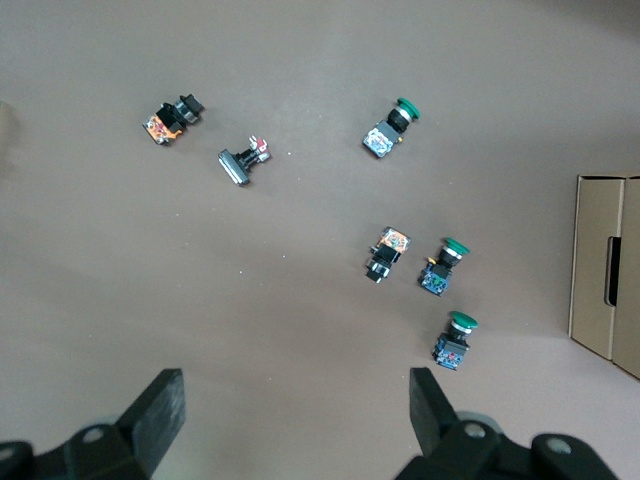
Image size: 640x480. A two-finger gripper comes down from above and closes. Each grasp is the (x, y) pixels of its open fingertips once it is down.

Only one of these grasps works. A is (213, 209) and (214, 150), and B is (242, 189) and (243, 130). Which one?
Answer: B

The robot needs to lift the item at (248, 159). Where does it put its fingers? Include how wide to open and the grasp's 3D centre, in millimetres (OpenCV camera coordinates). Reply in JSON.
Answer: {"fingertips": [[225, 142], [260, 178]], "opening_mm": 69, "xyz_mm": [-109, -111, 531]}

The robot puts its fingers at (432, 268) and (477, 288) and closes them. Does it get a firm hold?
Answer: No

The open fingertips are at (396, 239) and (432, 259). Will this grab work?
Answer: No

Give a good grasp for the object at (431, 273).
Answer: [[423, 255], [455, 273]]

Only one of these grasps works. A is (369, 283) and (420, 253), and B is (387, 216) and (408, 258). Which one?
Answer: B

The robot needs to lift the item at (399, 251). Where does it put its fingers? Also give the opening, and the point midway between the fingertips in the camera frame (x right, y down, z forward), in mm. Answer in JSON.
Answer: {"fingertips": [[367, 245], [400, 263]], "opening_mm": 54, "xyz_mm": [87, 18, 551]}

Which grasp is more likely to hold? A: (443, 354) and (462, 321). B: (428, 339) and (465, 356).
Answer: B

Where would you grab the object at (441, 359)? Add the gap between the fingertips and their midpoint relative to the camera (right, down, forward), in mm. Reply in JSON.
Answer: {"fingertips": [[429, 330], [475, 346]], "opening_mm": 74, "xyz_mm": [191, 143, 568]}

